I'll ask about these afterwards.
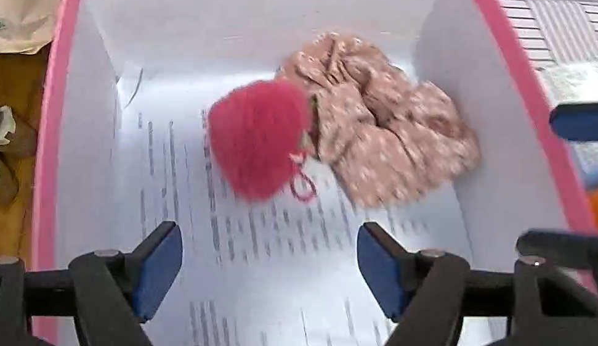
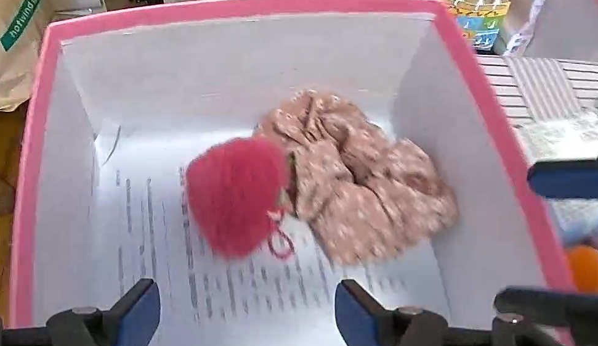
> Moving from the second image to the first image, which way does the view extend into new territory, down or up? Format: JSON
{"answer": "down"}
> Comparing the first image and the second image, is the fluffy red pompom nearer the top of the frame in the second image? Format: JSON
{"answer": "no"}
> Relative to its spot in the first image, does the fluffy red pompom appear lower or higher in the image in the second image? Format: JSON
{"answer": "lower"}
